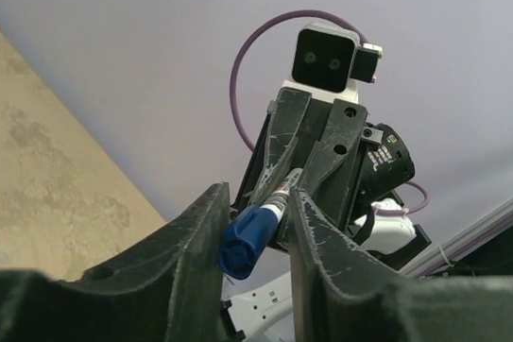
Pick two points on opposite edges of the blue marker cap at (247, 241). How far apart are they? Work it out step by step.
Physical size ≈ 1.3 cm
Endpoints: (226, 229), (262, 250)
Size in pixels = √((262 − 226)² + (250 − 229)²) = 42 px
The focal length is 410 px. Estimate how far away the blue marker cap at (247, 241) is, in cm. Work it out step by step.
Distance from the camera = focal length × physical size ÷ size in pixels = 410 × 1.3 ÷ 42 = 12.7 cm
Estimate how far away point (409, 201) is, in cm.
82.1
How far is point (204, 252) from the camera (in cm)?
9.6
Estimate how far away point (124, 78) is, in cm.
85.7
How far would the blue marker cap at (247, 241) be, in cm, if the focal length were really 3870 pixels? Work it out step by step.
Distance from the camera = focal length × physical size ÷ size in pixels = 3870 × 1.3 ÷ 42 = 119.8 cm
